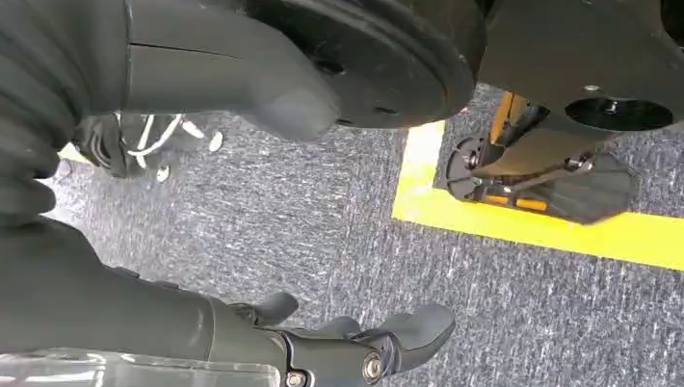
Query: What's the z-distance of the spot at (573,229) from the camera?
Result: Approx. 54.0 cm.
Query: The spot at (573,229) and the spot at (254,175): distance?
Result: Approx. 59.5 cm.
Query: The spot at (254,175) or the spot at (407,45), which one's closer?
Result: The spot at (407,45).
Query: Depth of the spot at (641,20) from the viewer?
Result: Approx. 14.3 cm.
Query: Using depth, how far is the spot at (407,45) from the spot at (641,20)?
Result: Approx. 9.4 cm.
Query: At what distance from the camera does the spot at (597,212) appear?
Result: Approx. 51.7 cm.
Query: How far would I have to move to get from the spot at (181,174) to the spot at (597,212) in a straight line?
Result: Approx. 86.0 cm.
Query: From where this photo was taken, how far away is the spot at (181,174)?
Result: Approx. 100.5 cm.
